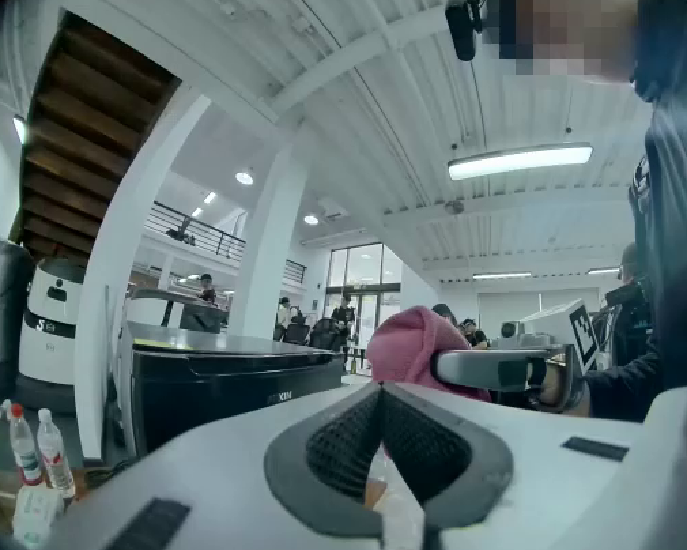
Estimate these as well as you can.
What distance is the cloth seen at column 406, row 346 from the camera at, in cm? It's 15.5 centimetres away.
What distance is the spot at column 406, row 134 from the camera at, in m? The depth is 1.567 metres.
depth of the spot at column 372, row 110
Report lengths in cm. Maybe 142.0 centimetres.
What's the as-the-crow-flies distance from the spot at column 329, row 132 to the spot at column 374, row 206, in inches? Roughly 44.1 inches in a straight line.
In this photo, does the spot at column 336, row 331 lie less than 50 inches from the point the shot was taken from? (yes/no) no
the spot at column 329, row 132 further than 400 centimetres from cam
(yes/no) no
